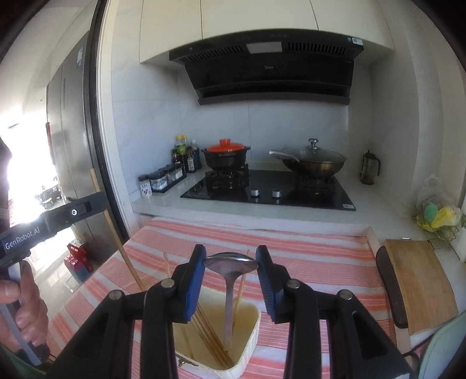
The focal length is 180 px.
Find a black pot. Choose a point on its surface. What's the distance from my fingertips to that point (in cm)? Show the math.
Where the fingertips would meet: at (231, 250), depth ≈ 12.9 cm
Black pot: at (225, 161), depth ≈ 82.3 cm
Forward = object depth − fingertip depth = 82.3 − 12.9 = 69.4 cm
Right of the fingertips ≈ -2.0 cm
Down from the fingertips ≈ -22.5 cm
Distance = √(forward² + right² + down²) = √(69.4² + (-2.0)² + (-22.5)²) = 73.0 cm
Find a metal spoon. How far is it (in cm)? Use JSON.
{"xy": [230, 265], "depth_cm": 10.9}
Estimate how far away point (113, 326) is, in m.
0.049
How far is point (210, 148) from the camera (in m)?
0.857
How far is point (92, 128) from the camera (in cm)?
57.6
